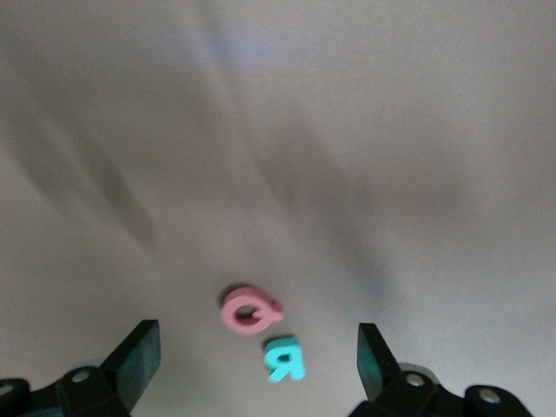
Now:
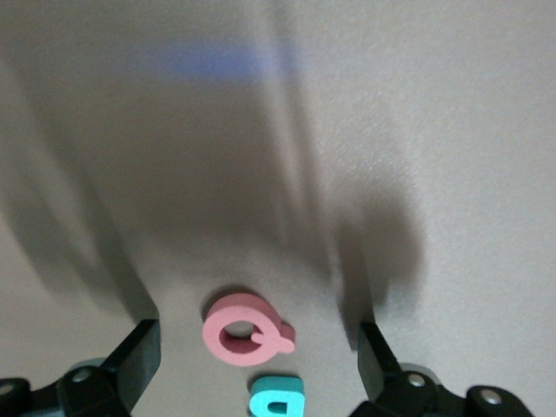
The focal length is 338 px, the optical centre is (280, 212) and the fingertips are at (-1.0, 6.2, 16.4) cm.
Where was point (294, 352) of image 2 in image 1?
[284, 318]
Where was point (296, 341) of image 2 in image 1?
[284, 311]
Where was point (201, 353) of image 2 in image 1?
[221, 328]
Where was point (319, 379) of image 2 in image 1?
[309, 335]
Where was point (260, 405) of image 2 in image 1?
[272, 358]
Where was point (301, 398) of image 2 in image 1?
[298, 349]
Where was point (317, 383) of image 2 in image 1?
[308, 338]
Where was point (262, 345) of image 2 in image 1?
[262, 318]
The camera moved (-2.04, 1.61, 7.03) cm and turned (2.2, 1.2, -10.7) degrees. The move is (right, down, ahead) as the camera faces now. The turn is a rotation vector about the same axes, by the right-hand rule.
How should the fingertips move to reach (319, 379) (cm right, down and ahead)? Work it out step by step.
Match in image 1: (309, 335)
Lens distortion: small
Without the rotation = (309, 335) rotated by (-2.2, -1.2, 10.7) degrees = (277, 352)
Shift in x = 277 - 319 = -42 px
Pixels from centre = 277 - 280 = -3 px
Depth = (focal length * move right - pixels from centre * move ahead) / shift = (338 * (-2.04) - (-3) * 7.03) / (-42) = (-689.52 - (-21.09)) / (-42) = -668.43 / (-42) = 15.9 cm
Right of the camera = (x - centre x) * depth / focal length = (319 - 280) * 15.9 / 338 = 1.8 cm
Down from the camera = (y - centre y) * depth / focal length = (379 - 212) * 15.9 / 338 = 7.9 cm
From the fingertips = (right, down, depth) - fingertips = (1.8, 7.9, 15.9) - (-1.0, 6.2, 16.4) = (2.8, 1.7, -0.5) cm
Is that point where the fingertips would close? maybe
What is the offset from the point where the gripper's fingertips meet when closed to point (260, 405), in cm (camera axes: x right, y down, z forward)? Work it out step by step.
Match in image 1: (272, 358)
Lens distortion: small
Without the rotation = (272, 358) rotated by (-2.2, -1.2, 10.7) degrees = (236, 369)
Shift in y = 369 - 405 = -36 px
Pixels from centre = 369 - 212 = 157 px
Depth = (focal length * move down - pixels from centre * move ahead) / shift = (338 * 1.61 - 157 * 7.03) / (-36) = (544.18 - 1103.71) / (-36) = -559.53 / (-36) = 15.5 cm
Right of the camera = (x - centre x) * depth / focal length = (260 - 280) * 15.5 / 338 = -0.9 cm
Down from the camera = (y - centre y) * depth / focal length = (405 - 212) * 15.5 / 338 = 8.9 cm
From the fingertips = (right, down, depth) - fingertips = (-0.9, 8.9, 15.5) - (-1.0, 6.2, 16.4) = (0.1, 2.7, -0.9) cm
Is that point where the fingertips would close? no
